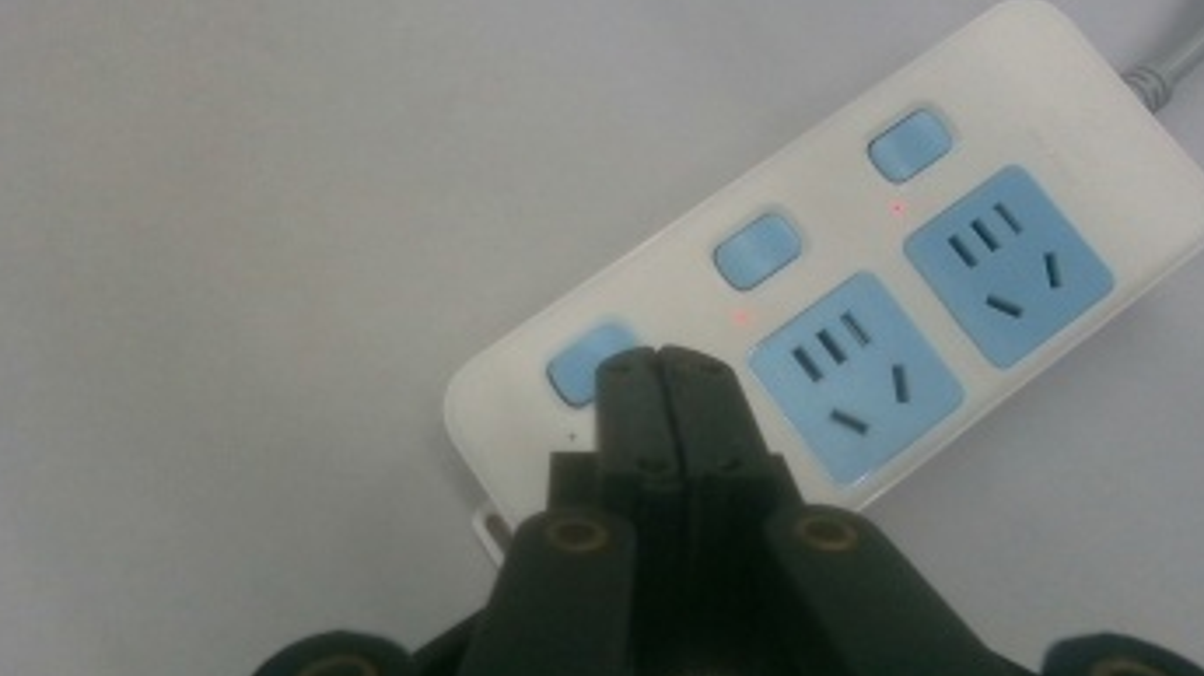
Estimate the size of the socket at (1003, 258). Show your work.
True span ≈ 3.3 cm
Endpoints: (960, 202), (1059, 329)
Span in pixels = √((1059 - 960)² + (329 - 202)²) = 161 px
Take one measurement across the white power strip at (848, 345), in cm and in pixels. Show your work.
True span ≈ 6.9 cm
Endpoints: (738, 182), (924, 458)
Span in pixels = √((924 - 738)² + (458 - 182)²) = 333 px
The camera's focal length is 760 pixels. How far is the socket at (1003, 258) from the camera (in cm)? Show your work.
Distance = focal length × true span / span in pixels = 760 × 3.3 / 161 = 15.6 cm
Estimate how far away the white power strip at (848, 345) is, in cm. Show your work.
Distance = focal length × true span / span in pixels = 760 × 6.9 / 333 = 15.7 cm
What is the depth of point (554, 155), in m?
0.194
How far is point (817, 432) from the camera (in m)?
0.153
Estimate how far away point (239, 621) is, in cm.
17.3
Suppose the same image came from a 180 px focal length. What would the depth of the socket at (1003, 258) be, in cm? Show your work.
Distance = focal length × true span / span in pixels = 180 × 3.3 / 161 = 3.7 cm
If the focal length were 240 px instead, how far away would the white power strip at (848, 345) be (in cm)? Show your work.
Distance = focal length × true span / span in pixels = 240 × 6.9 / 333 = 5.0 cm
